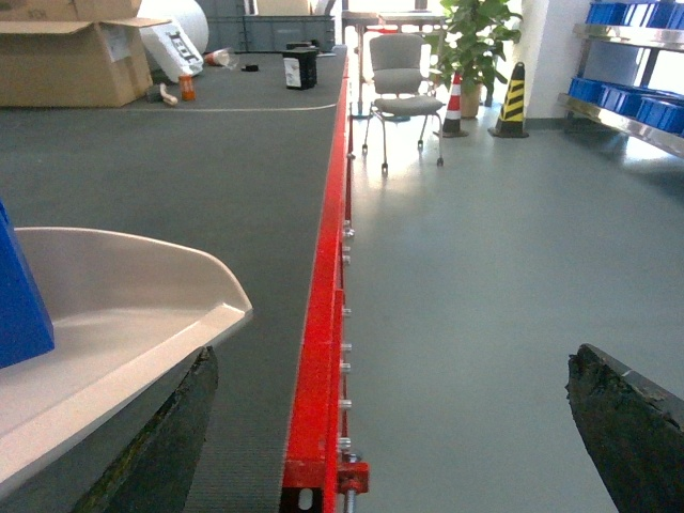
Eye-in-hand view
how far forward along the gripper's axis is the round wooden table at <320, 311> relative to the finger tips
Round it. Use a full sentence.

I don't see a round wooden table.

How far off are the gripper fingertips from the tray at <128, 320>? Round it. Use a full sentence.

The distance separating the tray at <128, 320> from the fingertips is 21 cm.

